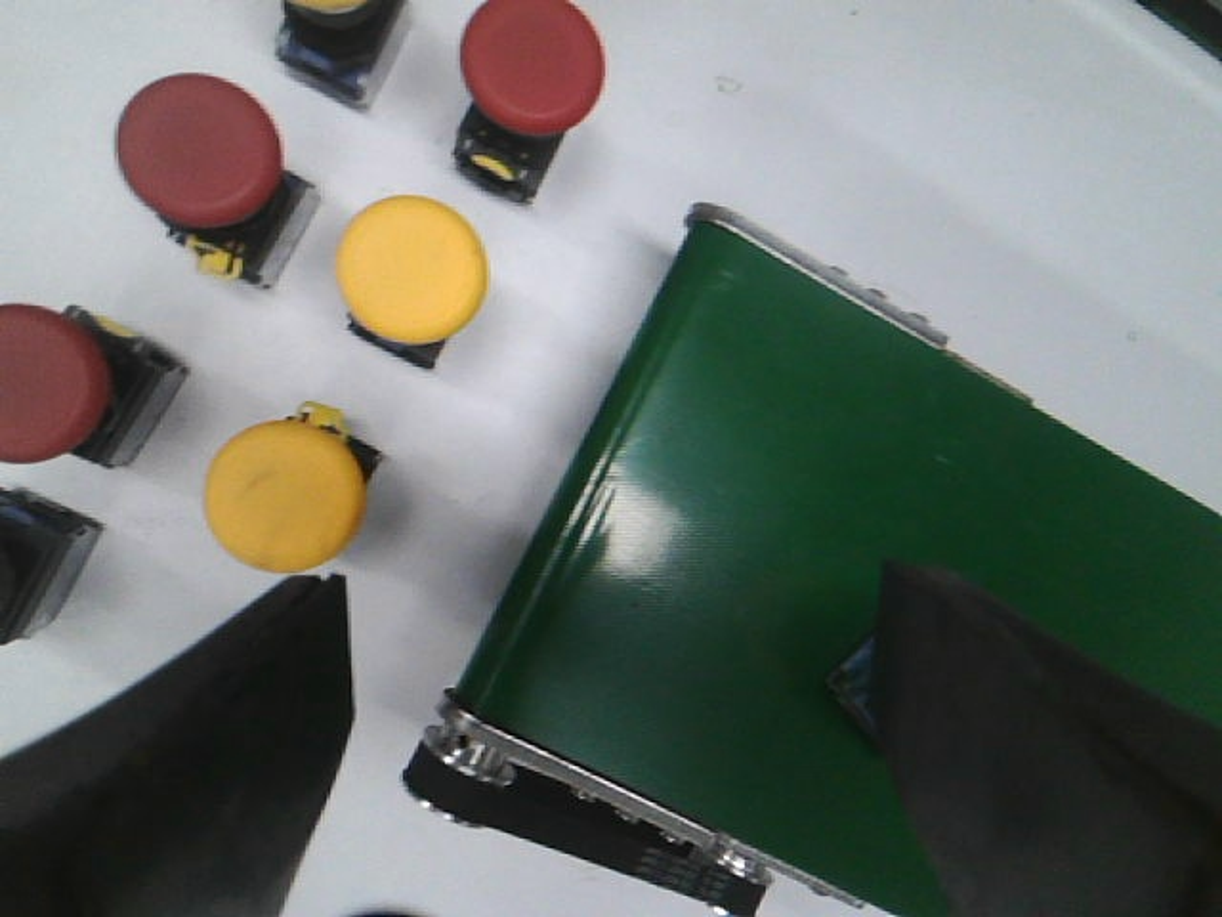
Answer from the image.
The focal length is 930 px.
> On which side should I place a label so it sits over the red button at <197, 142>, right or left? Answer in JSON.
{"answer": "left"}
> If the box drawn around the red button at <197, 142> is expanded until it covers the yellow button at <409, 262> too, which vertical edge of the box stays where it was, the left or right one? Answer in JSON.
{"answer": "left"}
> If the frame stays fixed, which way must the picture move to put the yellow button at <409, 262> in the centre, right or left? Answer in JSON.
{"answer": "right"}
